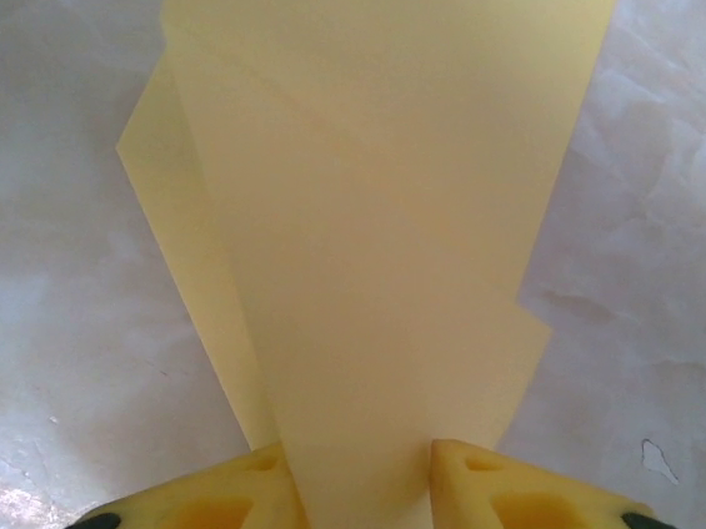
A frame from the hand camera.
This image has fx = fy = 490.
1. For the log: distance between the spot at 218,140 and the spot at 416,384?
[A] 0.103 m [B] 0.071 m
[B]
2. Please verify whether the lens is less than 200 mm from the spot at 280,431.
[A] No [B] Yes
[B]
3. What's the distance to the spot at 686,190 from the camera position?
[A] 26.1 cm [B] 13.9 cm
[B]
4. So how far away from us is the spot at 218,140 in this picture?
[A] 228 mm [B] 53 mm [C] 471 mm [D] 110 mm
[D]
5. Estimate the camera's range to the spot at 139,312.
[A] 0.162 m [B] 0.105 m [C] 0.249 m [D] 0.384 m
[B]
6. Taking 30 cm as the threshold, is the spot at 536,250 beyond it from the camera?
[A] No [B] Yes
[A]
